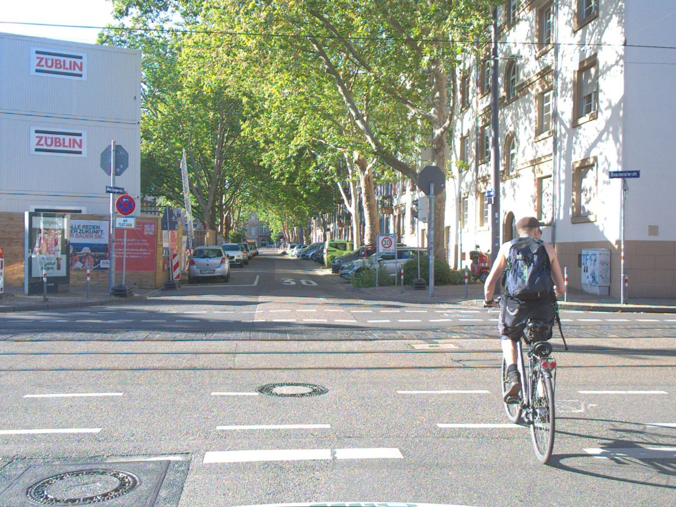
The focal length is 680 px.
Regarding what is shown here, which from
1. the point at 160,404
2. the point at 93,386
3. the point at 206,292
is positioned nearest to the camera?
the point at 160,404

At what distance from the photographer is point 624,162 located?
2051cm

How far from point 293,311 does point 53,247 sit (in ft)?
28.5

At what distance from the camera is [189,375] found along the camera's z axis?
8128 millimetres

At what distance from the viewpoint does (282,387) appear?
7480 mm

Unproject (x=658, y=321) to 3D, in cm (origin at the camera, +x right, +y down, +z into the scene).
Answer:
(699, 142, 1498)

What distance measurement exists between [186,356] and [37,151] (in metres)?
18.7

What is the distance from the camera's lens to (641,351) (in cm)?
1060

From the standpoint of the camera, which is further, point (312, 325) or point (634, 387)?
point (312, 325)

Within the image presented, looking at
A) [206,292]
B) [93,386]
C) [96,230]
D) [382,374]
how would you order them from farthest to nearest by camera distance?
[96,230]
[206,292]
[382,374]
[93,386]

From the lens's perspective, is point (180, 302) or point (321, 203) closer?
point (180, 302)

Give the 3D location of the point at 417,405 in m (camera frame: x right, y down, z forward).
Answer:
(0.78, 1.42, 6.70)

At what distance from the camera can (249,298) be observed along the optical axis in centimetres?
2067

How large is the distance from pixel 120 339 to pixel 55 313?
536 centimetres

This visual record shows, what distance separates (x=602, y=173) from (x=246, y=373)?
55.2 ft

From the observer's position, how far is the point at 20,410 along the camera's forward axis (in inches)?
253

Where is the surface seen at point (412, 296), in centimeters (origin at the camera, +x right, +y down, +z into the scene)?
(238, 131, 2196)

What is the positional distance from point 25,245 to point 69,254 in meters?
3.82

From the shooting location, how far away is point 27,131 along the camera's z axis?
25.2 meters

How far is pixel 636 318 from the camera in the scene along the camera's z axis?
15643 millimetres

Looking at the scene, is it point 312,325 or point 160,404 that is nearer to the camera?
point 160,404

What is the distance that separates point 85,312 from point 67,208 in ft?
35.4

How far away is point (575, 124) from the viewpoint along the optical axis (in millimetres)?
23592
